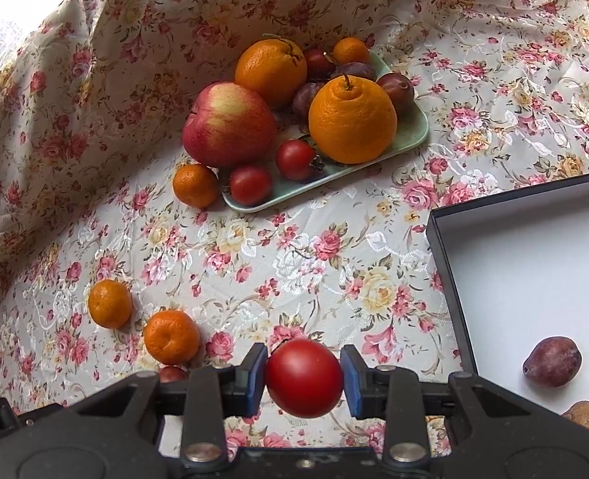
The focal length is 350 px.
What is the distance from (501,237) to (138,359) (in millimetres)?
311

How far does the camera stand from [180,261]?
0.29 m

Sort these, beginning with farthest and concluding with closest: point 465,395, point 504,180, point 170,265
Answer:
1. point 170,265
2. point 504,180
3. point 465,395

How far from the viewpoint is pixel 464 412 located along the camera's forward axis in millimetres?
65

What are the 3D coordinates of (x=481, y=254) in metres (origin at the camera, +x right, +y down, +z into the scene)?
(0.135, 0.009, 0.226)

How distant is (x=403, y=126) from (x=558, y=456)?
0.29 meters

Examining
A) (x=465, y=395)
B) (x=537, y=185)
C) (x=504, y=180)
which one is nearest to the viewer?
(x=465, y=395)

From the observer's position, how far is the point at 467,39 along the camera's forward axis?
0.32 m

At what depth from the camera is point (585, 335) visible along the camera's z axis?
0.18m

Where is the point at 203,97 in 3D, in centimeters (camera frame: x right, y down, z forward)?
(-7.3, -11.5, 25.7)

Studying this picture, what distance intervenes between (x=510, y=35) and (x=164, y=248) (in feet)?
1.47

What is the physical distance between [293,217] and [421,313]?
0.12 metres

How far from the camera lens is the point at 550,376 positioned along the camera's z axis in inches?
6.41

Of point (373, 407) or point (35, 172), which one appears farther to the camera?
point (35, 172)

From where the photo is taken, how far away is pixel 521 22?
0.29 m

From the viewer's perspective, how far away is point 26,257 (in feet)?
1.21

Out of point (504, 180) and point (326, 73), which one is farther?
point (326, 73)

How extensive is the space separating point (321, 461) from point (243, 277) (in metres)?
0.23

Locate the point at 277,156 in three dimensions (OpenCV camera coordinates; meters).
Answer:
(-0.014, -0.068, 0.277)

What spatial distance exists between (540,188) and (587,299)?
0.309 feet

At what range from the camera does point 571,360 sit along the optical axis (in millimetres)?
158

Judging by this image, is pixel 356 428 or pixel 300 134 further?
pixel 300 134

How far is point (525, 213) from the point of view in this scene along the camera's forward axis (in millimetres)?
222
